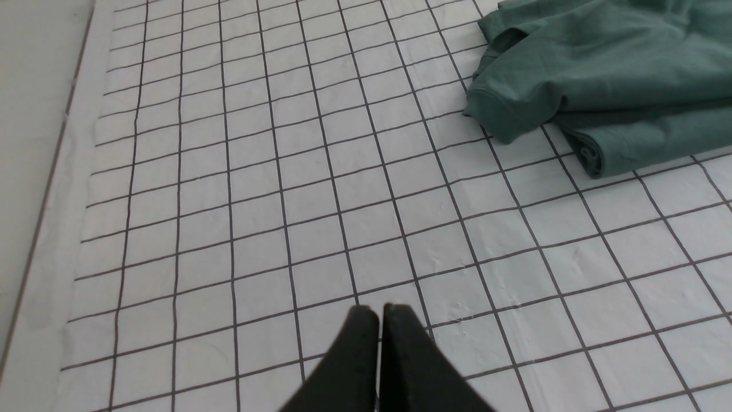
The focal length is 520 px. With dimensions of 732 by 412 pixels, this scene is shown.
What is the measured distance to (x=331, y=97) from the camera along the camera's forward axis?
0.515m

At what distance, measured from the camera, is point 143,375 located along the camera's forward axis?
0.385m

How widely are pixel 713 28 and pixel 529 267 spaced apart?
0.260 meters

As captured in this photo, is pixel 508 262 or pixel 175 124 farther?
pixel 175 124

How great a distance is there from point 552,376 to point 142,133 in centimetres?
44.2

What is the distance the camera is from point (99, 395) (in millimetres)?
381

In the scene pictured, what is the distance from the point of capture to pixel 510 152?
0.443 metres

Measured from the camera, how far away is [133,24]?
2.096 ft

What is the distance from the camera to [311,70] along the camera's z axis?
21.38 inches

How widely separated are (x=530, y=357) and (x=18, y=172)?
1.771 feet

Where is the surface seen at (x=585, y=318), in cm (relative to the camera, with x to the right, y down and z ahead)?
(14.9, 7.3, 35.7)

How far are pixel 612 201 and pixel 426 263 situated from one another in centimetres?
15.3

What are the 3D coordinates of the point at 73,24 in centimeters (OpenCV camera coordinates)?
(-39.6, -25.2, 69.5)

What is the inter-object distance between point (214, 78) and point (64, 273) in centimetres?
24.6

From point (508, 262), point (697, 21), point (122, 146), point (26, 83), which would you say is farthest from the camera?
point (26, 83)

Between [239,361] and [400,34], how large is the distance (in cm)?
36.9

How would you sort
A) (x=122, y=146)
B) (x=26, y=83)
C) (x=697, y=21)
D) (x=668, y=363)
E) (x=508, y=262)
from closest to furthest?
1. (x=668, y=363)
2. (x=508, y=262)
3. (x=697, y=21)
4. (x=122, y=146)
5. (x=26, y=83)

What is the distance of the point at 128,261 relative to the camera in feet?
1.465

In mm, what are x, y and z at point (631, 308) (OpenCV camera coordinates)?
(181, 66, 357)

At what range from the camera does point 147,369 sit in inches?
15.23

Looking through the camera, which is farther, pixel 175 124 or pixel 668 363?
pixel 175 124

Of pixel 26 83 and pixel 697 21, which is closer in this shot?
pixel 697 21

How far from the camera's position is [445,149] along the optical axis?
45.6 cm
